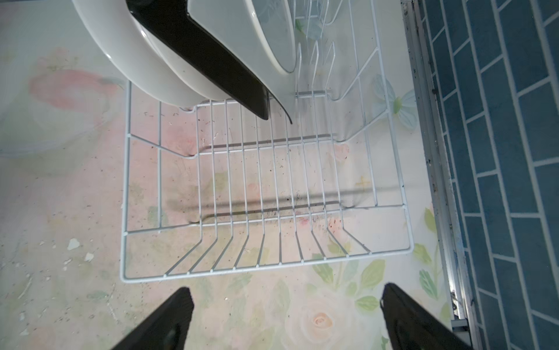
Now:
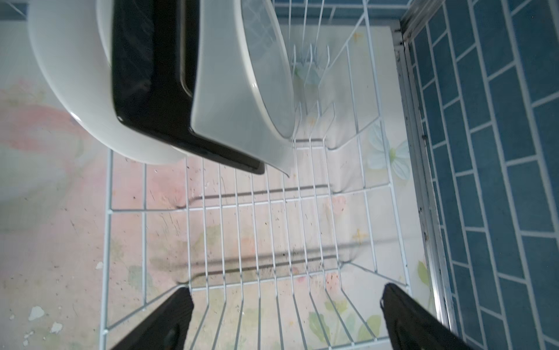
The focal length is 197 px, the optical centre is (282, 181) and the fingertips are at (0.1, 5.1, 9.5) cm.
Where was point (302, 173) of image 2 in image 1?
[305, 124]
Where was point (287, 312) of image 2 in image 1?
[291, 252]
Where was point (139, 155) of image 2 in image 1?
[153, 91]
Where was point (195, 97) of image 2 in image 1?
out of view
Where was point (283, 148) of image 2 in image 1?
[284, 81]
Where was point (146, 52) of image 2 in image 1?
out of view
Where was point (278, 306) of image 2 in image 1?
[281, 245]
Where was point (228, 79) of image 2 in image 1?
out of view
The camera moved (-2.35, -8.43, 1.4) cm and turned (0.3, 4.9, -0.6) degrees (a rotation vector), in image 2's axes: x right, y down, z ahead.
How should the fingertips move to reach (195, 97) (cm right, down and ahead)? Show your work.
Same point in image 1: out of view, so can't triangulate
Estimated depth ≈ 12.2 cm
Right of the camera ≈ -5.4 cm
Down from the camera ≈ -4.8 cm
Offset = (right, down, depth) − fingertips = (-5.4, -4.8, 12.2) − (0.1, 5.1, 9.5) = (-5.5, -9.9, 2.7) cm
Would the fingertips close on that exact spot? no
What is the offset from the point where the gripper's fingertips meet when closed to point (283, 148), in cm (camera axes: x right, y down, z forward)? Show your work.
Same point in image 1: (284, 81)
Lens distortion: small
With the camera's turn undone = (284, 81) rotated by (-0.3, -4.9, 0.6) degrees = (268, 82)
Disparity in y = 82 − 148 = -66 px
Pixels from centre = 82 − 181 = -99 px
Depth = (focal length × move down − pixels from centre × move ahead) ÷ disparity = (197 × (-8.43) − (-99) × 1.4) ÷ (-66) = (-1660.71 − (-138.6)) ÷ (-66) = -1522.11 ÷ (-66) = 23.1 cm
Right of the camera ≈ 0.2 cm
Down from the camera ≈ -3.6 cm
Offset = (right, down, depth) − fingertips = (0.2, -3.6, 23.1) − (0.1, 5.1, 9.5) = (0.1, -8.7, 13.6) cm
Would the fingertips close on that exact spot? no
